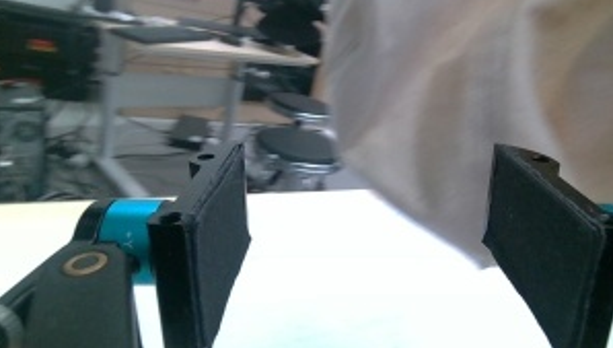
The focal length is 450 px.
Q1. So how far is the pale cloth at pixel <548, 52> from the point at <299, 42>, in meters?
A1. 1.79

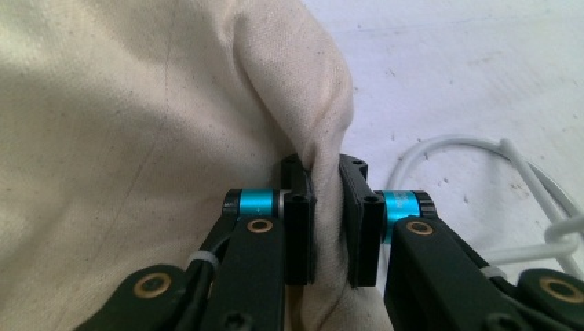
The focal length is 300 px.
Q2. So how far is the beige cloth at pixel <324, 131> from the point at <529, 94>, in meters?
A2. 0.21

